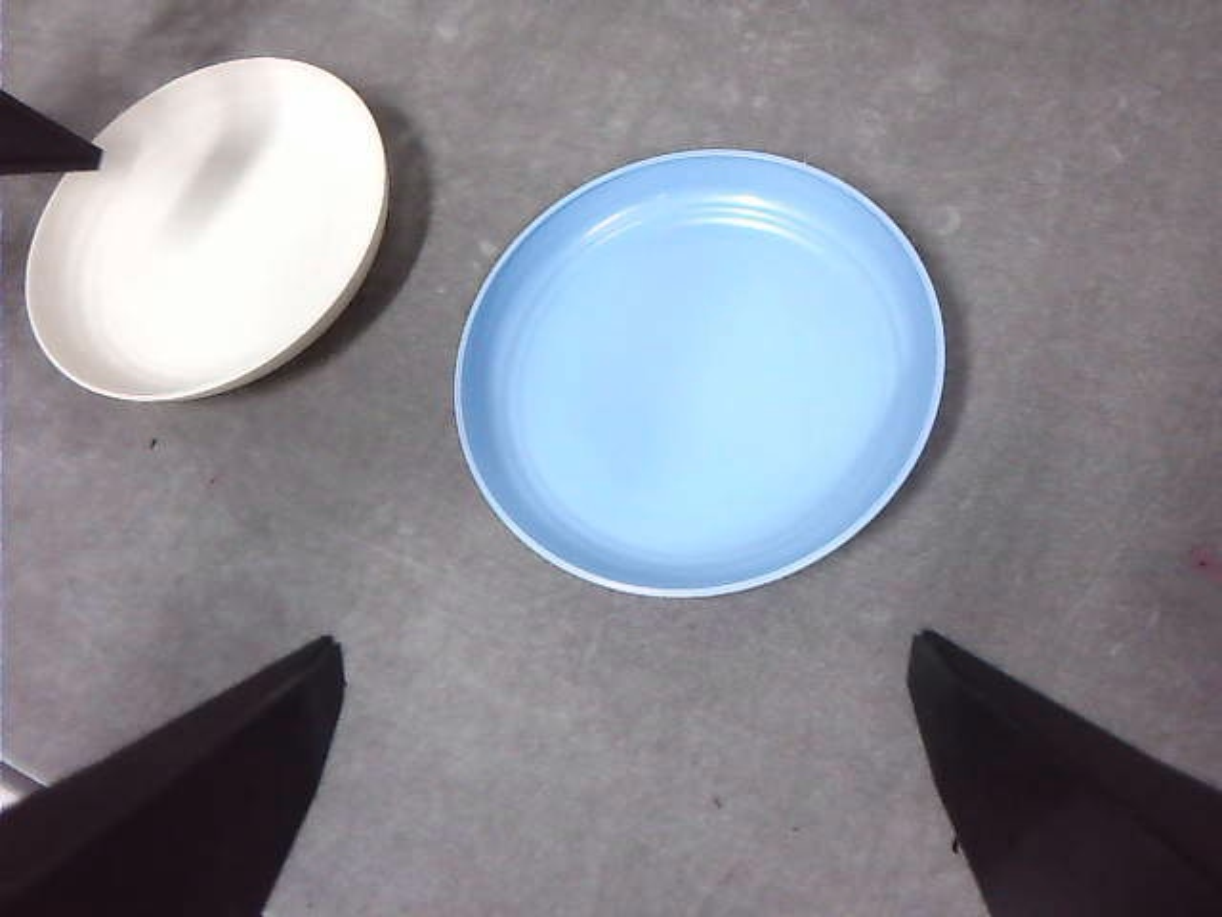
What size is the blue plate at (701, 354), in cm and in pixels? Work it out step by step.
Real span ≈ 19.8 cm
Opposite edges: (457, 373), (942, 373)
Span in pixels = 942 − 457 = 485 px
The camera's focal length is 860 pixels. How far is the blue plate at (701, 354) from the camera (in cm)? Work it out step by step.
Depth = focal length × real span / span in pixels = 860 × 19.8 / 485 = 35.1 cm
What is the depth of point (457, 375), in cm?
36.9
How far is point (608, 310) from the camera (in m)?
0.389
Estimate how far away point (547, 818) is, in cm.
32.5
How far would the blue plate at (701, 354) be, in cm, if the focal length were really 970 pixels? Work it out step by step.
Depth = focal length × real span / span in pixels = 970 × 19.8 / 485 = 39.6 cm
